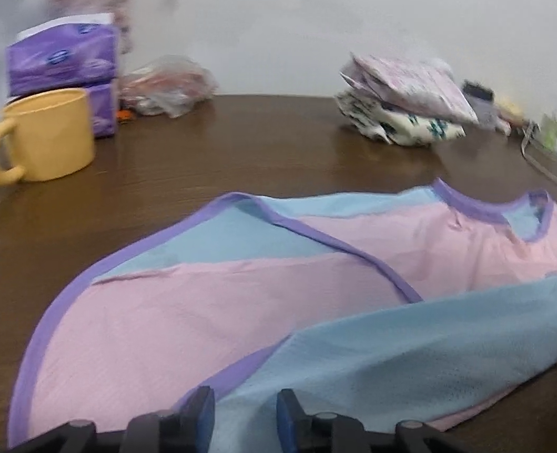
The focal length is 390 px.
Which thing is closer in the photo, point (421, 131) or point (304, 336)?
point (304, 336)

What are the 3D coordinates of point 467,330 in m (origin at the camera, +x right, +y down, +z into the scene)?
(0.111, 0.055, 0.203)

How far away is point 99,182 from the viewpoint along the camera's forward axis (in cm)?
33.9

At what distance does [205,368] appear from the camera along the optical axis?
174 mm

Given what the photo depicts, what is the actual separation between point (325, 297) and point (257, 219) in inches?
3.68

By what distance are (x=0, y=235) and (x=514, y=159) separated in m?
0.790

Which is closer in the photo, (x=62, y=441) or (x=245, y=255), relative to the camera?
(x=62, y=441)

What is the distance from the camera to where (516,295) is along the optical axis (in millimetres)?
239

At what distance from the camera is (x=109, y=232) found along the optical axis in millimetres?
269

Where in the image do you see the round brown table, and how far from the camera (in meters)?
(193,152), 0.416 meters

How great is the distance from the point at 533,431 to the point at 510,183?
0.441 meters

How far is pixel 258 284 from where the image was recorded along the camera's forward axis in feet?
0.760

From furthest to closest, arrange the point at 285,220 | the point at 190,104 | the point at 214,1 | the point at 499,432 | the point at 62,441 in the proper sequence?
the point at 214,1
the point at 190,104
the point at 285,220
the point at 499,432
the point at 62,441

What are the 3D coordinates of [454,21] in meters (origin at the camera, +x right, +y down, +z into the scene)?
(0.417, -0.507, 0.773)

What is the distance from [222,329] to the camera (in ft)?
0.647

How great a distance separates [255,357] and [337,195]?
0.634 feet

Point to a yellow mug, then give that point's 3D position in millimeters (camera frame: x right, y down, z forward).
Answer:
(51, 141), at (-213, -92, 327)

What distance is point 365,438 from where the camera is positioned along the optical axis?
8.3 cm

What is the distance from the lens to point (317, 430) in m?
0.096
